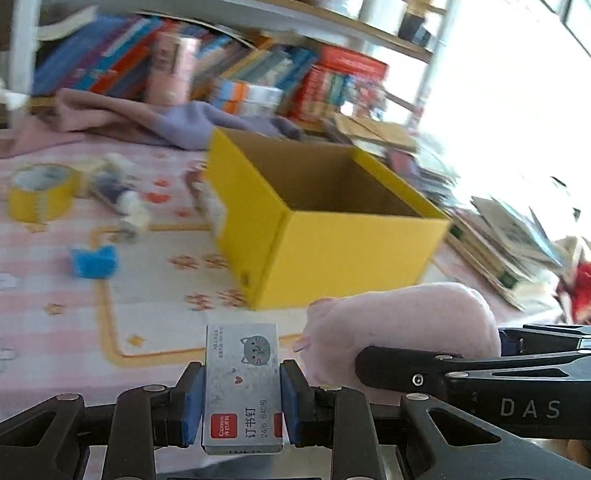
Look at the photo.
At what distance from the camera does the blue clip appear? A rough figure will do.
Answer:
14 inches
